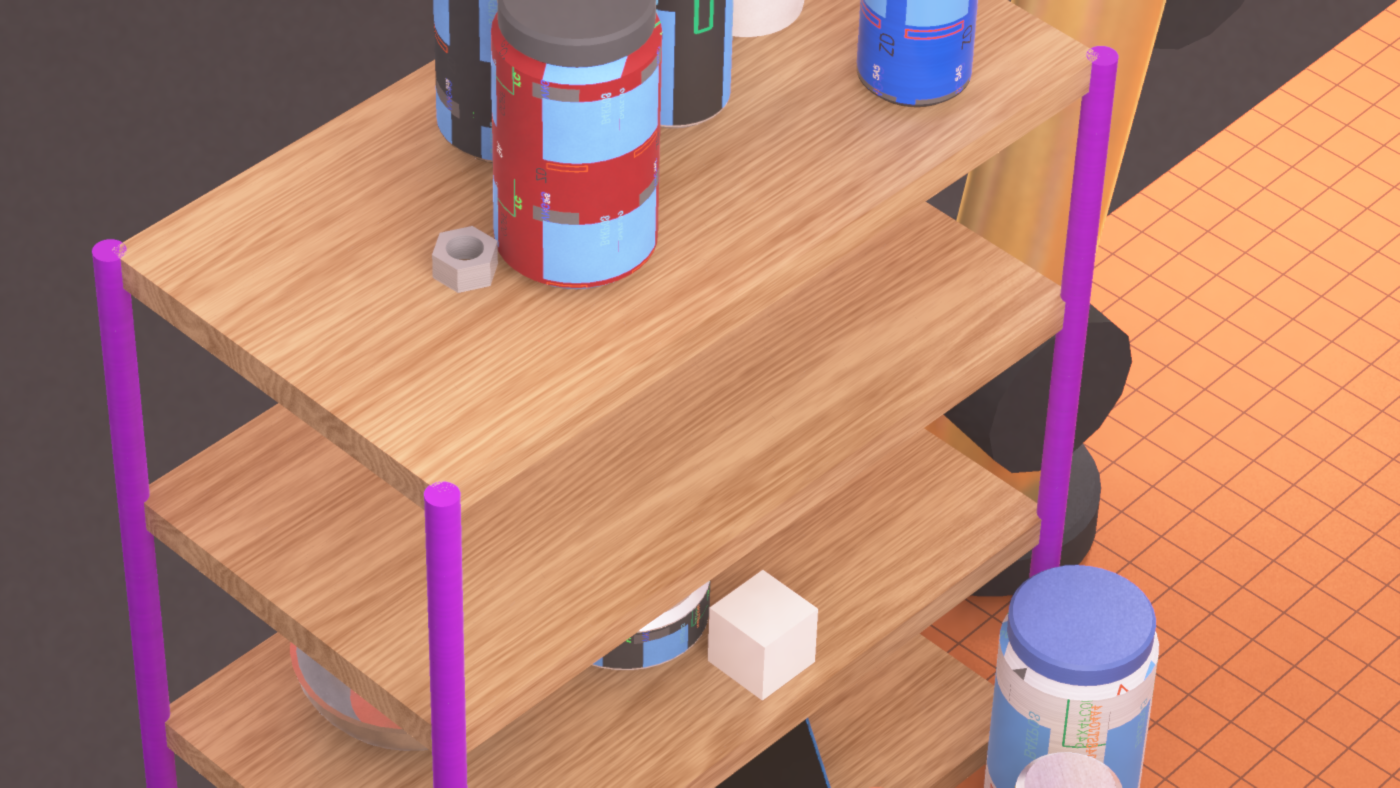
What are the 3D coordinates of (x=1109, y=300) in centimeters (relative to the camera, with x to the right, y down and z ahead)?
(24.7, -5.6, 249.7)

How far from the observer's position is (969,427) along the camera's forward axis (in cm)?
223.0

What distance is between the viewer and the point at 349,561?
1.877 m

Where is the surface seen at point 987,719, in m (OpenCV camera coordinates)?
(0.154, 0.175, 2.219)

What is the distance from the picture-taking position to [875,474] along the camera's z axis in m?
2.142

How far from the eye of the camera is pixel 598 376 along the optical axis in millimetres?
1753

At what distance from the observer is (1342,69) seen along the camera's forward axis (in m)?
2.668

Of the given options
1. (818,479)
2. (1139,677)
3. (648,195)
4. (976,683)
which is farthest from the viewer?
(976,683)

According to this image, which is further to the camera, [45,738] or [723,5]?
[45,738]

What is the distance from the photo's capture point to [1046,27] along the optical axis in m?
1.937

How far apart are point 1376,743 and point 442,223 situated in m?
0.685

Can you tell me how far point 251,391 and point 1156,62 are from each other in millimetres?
902

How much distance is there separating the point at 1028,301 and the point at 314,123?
5.597 ft

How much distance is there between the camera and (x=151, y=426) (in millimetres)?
3350

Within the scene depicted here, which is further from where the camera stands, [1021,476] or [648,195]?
[1021,476]

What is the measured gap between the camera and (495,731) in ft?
5.987

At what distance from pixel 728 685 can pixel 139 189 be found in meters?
1.647
